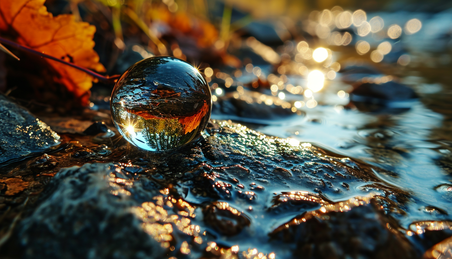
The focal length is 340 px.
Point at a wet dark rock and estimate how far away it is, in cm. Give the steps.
Pixel: (249, 111)
Endpoints: (212, 107), (295, 115)
Size in pixels = sqrt((295 - 212)^2 + (115 - 107)^2) = 83 px
Physical size ≈ 7.7 cm
Distance = focal length * physical size / size in pixels = 340 * 7.7 / 83 = 31.5 cm
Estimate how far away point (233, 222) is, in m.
0.158
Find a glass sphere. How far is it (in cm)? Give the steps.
Pixel: (161, 104)
Endpoints: (111, 112), (210, 95)
Size in pixels = sqrt((210 - 111)^2 + (112 - 95)^2) = 100 px
Physical size ≈ 5.9 cm
Distance = focal length * physical size / size in pixels = 340 * 5.9 / 100 = 20.1 cm
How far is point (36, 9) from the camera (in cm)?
23.1
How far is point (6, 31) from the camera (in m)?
0.236
